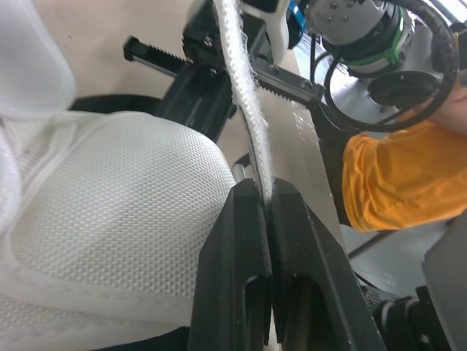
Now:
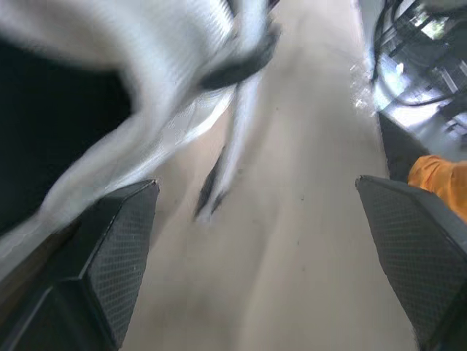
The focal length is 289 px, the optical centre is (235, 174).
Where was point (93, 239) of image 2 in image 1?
on the gripper
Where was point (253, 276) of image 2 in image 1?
out of view
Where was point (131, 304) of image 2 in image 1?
out of view
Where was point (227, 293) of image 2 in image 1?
out of view
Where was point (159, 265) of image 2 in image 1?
out of view
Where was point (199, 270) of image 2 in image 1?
out of view
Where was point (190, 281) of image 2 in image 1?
out of view
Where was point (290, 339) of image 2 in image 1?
out of view
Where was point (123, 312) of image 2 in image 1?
out of view
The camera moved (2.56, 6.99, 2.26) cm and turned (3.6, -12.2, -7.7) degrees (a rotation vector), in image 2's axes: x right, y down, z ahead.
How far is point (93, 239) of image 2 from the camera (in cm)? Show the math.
Match in image 1: it moves with the camera, so can't triangulate
Depth ≈ 6.2 cm
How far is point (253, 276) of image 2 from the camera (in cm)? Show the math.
Match in image 1: out of view, so can't triangulate
Depth ≈ 10.1 cm
